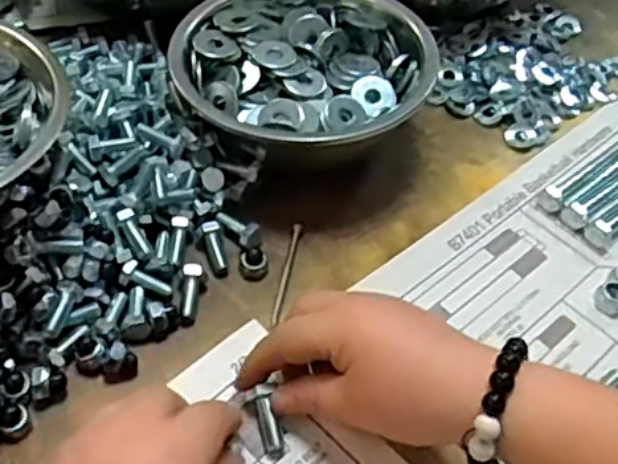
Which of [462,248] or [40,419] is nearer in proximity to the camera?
[40,419]

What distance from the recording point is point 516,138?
22.20 inches

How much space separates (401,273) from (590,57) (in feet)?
1.04

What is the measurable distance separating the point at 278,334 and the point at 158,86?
24.4 centimetres

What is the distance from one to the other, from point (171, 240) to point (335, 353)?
16.8 centimetres

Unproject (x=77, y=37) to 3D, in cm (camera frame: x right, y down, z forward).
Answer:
(-17.9, -15.0, 57.3)

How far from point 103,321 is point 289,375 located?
11.5 centimetres

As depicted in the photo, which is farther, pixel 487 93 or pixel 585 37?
pixel 585 37

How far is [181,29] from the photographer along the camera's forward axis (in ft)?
1.67

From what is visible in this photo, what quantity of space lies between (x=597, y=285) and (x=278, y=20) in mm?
275

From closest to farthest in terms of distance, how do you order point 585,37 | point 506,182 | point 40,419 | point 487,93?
1. point 40,419
2. point 506,182
3. point 487,93
4. point 585,37

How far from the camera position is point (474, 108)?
580 mm

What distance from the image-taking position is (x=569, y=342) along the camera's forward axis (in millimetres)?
448

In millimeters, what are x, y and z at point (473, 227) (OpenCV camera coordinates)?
(107, -3, 499)

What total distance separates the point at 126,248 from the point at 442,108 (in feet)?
0.89

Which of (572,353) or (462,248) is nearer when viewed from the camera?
(572,353)

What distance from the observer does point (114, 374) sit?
15.91 inches

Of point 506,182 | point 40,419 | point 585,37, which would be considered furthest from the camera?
point 585,37

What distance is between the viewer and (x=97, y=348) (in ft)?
1.32

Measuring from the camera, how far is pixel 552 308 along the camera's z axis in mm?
464

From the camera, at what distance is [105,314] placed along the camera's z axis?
422mm

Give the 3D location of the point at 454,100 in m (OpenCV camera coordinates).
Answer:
(0.111, -0.101, 0.585)

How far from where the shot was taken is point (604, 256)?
1.635ft
